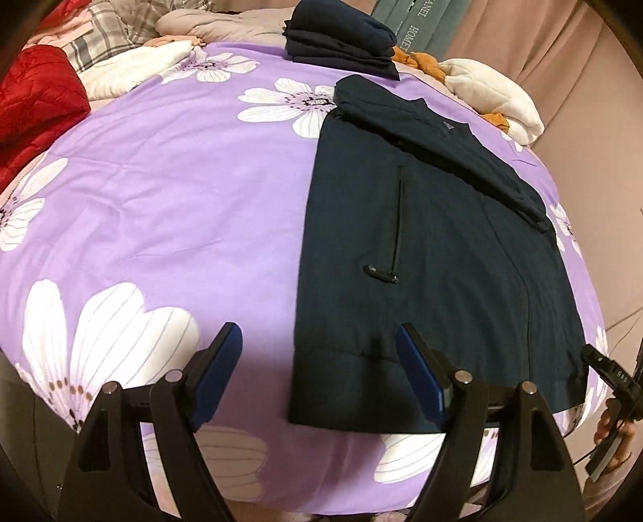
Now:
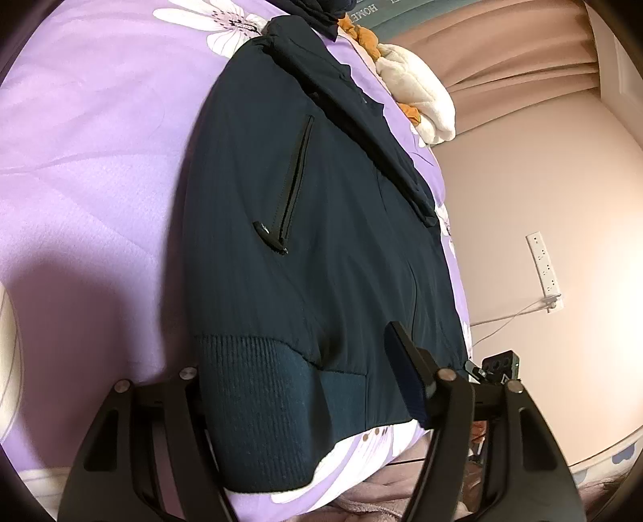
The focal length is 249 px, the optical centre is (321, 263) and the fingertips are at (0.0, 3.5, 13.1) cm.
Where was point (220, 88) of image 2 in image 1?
[318, 167]
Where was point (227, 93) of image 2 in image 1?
[325, 169]
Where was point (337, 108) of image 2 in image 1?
[422, 149]
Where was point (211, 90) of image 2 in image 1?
[313, 171]
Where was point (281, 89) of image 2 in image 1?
[368, 150]
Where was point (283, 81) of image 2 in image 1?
[367, 142]
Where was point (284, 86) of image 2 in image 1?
[370, 147]
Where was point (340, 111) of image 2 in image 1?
[426, 151]
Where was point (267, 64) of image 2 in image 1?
[350, 131]
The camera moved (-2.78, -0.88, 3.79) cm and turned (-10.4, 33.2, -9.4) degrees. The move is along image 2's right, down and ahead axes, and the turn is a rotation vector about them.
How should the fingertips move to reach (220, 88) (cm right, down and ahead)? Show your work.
Match in image 1: (318, 167)
Lens distortion: too large to triangulate
Depth ≈ 13.8 cm
Right of the camera ≈ -7.5 cm
Down from the camera ≈ -12.9 cm
From the fingertips = (right, down, depth) - fingertips = (-7.5, -12.9, 13.8) - (0.0, 3.5, 13.1) = (-7.5, -16.4, 0.7) cm
Is that point where the fingertips would close? no
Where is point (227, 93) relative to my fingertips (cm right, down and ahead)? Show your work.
Match in image 1: (325, 169)
Lens distortion: too large to triangulate
Depth ≈ 14.1 cm
Right of the camera ≈ -6.9 cm
Down from the camera ≈ -12.5 cm
From the fingertips = (right, down, depth) - fingertips = (-6.9, -12.5, 14.1) - (0.0, 3.5, 13.1) = (-6.9, -16.0, 1.0) cm
Is that point where the fingertips would close? no
